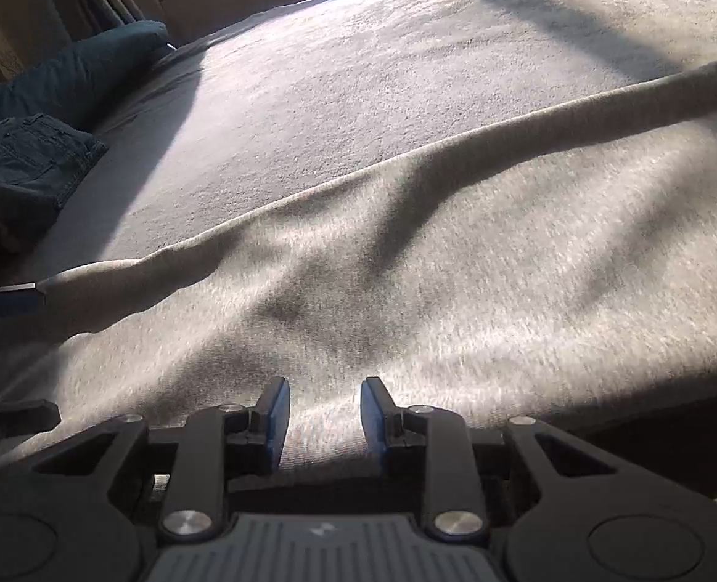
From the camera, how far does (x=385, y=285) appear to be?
237 millimetres

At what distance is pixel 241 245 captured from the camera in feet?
0.94

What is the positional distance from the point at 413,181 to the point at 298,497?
180 mm

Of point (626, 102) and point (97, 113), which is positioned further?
point (97, 113)

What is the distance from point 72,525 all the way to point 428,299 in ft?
0.63

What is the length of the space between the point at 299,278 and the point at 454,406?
11.6 cm

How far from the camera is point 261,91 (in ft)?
1.67

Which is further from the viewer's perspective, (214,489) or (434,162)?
(434,162)

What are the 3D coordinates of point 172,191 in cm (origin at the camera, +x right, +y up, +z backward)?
(-17.9, 9.7, -41.3)

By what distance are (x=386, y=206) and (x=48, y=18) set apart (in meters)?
1.83

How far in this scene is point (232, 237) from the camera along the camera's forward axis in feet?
0.95

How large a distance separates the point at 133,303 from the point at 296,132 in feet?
0.69

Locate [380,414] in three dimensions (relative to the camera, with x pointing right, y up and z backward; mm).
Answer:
(5, -28, -103)

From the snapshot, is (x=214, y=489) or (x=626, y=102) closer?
(x=214, y=489)

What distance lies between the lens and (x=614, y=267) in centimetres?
18.9

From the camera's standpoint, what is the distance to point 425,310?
22.0cm

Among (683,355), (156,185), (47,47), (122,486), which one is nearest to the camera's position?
(122,486)

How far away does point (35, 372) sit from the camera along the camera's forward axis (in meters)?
0.30

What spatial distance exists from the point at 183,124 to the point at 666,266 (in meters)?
0.57

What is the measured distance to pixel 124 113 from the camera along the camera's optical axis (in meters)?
0.76

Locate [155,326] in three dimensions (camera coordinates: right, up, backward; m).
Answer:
(-0.133, -0.024, -0.279)

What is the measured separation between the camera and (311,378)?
21.6 cm

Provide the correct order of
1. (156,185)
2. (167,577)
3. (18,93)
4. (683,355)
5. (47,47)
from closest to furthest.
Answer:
(167,577) → (683,355) → (156,185) → (18,93) → (47,47)
